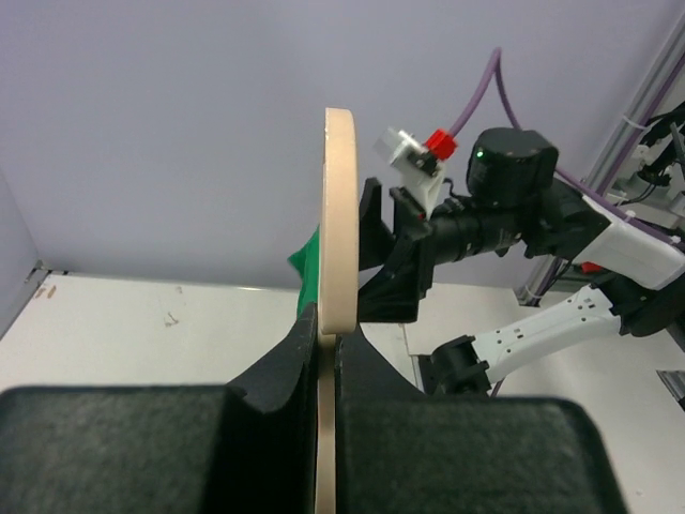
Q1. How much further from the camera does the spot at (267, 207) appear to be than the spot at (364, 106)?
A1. I'd say 11.5 centimeters.

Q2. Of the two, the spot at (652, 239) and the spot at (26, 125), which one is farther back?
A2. That would be the spot at (26, 125).

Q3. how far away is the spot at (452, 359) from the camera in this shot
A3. The depth is 61.1 centimeters.

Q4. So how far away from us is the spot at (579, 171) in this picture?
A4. Roughly 76.1 centimeters.

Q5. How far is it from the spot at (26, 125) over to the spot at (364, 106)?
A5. Just about 54.6 centimeters.

